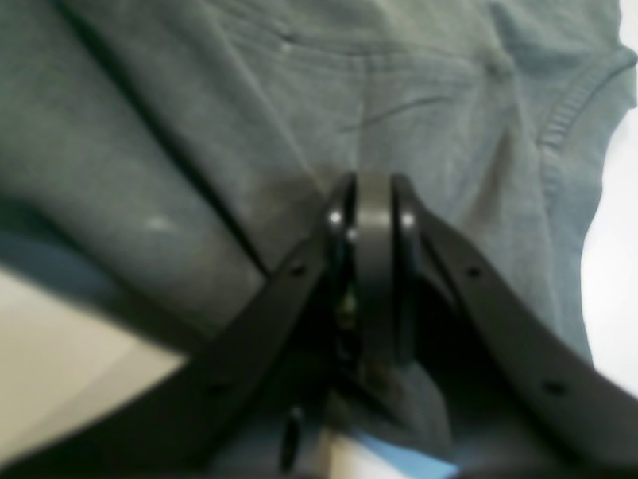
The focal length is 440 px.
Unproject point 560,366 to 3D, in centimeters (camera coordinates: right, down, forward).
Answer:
(3.4, 1.8, 5.7)

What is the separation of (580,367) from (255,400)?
1.76 inches

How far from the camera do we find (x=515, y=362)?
58 mm

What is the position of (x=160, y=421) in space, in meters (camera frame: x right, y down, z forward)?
(-0.018, 0.021, 0.054)

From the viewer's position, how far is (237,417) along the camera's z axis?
55 mm

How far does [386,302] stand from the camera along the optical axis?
0.094 metres

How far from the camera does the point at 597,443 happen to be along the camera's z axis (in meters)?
0.045

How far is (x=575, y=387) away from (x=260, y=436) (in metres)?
0.043

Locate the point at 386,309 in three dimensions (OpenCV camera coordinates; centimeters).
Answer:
(1.5, 1.5, 9.5)

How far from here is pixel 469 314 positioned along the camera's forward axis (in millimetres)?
68

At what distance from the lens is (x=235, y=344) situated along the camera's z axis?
0.222ft

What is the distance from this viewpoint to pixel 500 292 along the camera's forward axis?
7.3 cm

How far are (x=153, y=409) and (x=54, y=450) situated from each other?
10 mm

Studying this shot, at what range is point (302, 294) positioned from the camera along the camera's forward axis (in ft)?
0.258

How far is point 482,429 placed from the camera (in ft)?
0.221
